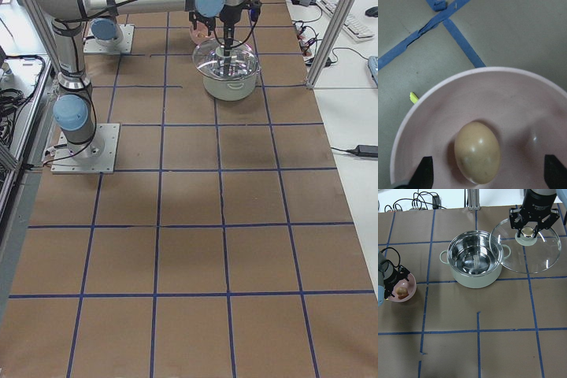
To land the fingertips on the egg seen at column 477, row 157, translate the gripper 0.9 centimetres to the left, 0.2 centimetres up and 0.2 centimetres forward.
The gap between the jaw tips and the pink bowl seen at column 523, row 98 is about 6.4 centimetres.
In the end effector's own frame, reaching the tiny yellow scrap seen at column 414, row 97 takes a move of 7.5 centimetres to the left, 5.1 centimetres up and 3.9 centimetres forward.
